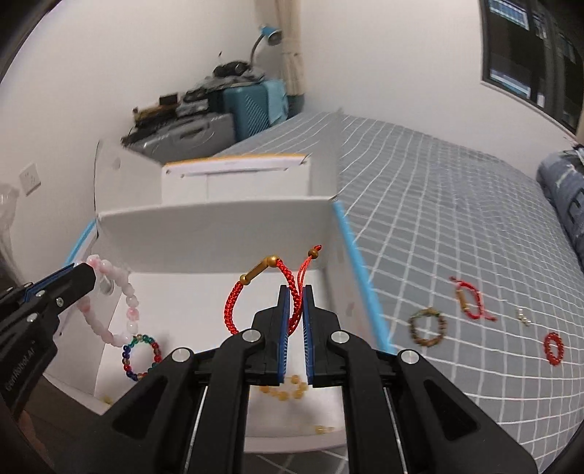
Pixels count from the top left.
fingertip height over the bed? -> 13.7 centimeters.
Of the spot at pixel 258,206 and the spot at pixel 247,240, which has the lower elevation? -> The spot at pixel 247,240.
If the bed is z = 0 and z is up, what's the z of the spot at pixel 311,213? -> 10.5 centimeters.
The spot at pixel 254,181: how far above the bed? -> 4.6 centimeters.
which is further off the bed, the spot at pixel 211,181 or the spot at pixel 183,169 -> The spot at pixel 183,169.
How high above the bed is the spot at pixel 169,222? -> 10.1 centimeters.
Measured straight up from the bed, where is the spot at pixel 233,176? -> 5.6 centimeters.
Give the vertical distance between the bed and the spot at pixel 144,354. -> 0.0 centimeters.
